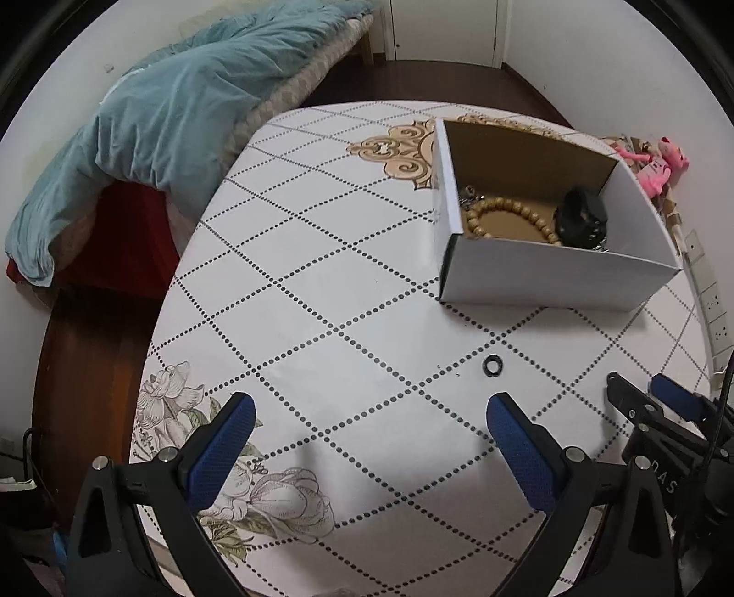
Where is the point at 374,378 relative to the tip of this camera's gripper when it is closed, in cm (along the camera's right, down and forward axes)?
(0.4, 0.6, 3.9)

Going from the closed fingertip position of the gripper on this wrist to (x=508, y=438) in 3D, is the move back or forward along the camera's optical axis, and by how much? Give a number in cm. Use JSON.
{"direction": "back", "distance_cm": 4.2}

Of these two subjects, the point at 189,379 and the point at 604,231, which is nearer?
the point at 604,231

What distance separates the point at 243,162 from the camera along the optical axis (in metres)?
0.28

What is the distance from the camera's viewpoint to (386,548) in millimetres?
123

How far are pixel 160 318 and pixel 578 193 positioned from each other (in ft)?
1.23

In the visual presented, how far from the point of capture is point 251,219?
0.24 meters

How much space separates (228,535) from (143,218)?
0.42m

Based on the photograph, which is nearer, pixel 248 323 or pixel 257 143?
pixel 248 323

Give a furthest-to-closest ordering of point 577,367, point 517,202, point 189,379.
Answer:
point 517,202
point 189,379
point 577,367

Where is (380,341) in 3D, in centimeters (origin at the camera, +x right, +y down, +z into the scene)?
(0.7, 1.9, 17.9)

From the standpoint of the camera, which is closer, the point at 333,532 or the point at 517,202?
the point at 333,532

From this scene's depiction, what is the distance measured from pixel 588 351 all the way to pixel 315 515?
0.706ft

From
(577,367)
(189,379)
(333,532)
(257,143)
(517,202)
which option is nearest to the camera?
(333,532)

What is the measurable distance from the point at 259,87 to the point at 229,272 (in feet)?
1.22

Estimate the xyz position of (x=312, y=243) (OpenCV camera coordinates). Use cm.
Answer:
(-4.5, -5.5, 21.8)

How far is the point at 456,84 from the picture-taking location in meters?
1.27

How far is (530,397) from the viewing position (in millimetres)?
153

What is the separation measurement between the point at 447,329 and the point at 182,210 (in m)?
0.32

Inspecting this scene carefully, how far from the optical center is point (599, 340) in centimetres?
15.9

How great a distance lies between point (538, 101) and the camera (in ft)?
3.69

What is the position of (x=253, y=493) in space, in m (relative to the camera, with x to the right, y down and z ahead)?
(-0.075, 0.117, 0.143)

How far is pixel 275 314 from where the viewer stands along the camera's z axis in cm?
19.4

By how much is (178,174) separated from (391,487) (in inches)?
13.86

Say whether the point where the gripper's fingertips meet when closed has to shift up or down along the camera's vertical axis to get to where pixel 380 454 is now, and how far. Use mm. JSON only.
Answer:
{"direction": "down", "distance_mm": 49}

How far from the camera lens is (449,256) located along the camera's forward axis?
0.14 metres

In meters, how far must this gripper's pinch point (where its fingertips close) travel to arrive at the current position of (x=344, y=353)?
0.05
